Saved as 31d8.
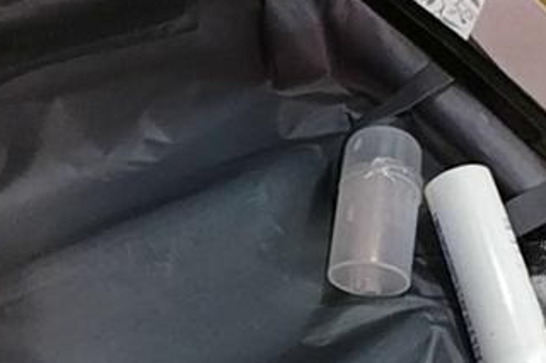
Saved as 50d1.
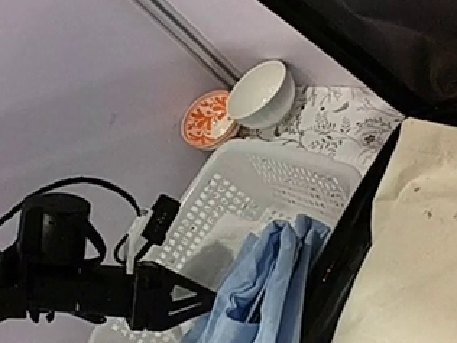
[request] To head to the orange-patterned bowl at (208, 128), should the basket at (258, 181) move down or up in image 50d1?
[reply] up
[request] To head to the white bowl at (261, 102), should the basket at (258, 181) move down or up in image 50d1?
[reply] up
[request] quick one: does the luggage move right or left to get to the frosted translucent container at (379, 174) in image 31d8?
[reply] right
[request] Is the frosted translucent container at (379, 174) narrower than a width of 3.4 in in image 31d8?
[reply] yes
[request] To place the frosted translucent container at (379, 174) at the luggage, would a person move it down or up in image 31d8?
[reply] down
